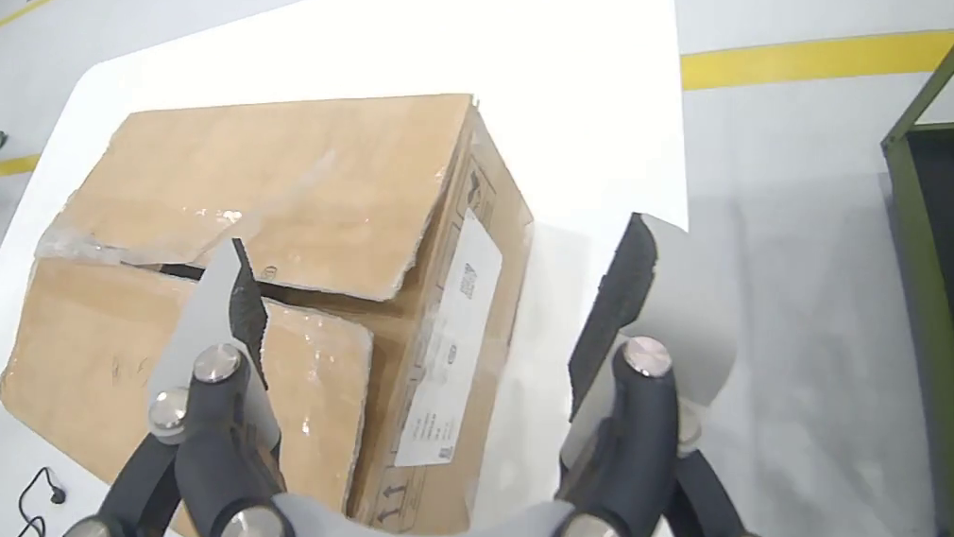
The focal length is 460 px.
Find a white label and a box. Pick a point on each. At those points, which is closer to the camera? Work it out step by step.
White label: at (455, 338), depth ≈ 23.9 cm
Box: at (380, 217), depth ≈ 21.4 cm
Compare the depths: 21.4 < 23.9
Closer to the camera: box
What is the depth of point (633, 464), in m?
0.066
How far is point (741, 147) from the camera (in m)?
0.919
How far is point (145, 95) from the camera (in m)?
0.711
